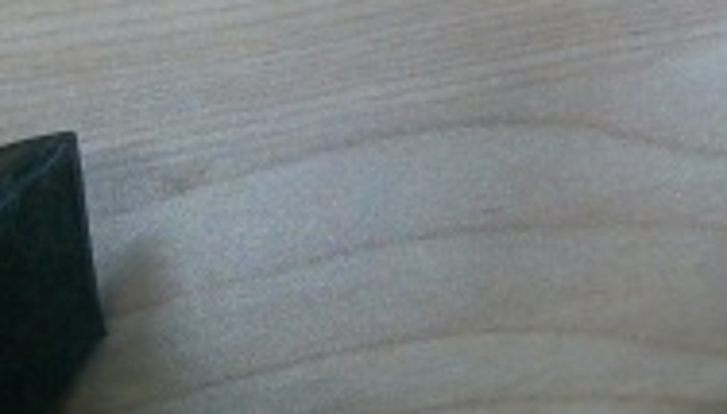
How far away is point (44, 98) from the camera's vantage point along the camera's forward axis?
0.11 meters

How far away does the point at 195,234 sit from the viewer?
104 mm

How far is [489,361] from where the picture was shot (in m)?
0.10

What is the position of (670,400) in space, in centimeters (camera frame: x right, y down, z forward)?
(3.5, 2.2, 9.4)

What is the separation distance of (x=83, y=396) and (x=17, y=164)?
0.03 m

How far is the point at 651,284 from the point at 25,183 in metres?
0.07

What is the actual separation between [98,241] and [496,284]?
48 millimetres

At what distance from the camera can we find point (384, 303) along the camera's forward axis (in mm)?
100

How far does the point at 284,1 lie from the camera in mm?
114

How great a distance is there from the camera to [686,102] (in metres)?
0.10

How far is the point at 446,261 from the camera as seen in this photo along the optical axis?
0.331 feet

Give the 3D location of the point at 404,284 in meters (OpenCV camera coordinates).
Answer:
(0.005, 0.009, 0.100)

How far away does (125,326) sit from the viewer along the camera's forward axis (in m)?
0.10

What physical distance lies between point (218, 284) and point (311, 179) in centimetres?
1.7

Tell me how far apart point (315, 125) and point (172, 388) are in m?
0.04

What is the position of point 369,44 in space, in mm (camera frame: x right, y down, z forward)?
(1, -22, 111)

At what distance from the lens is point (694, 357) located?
95mm

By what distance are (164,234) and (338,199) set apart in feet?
0.07
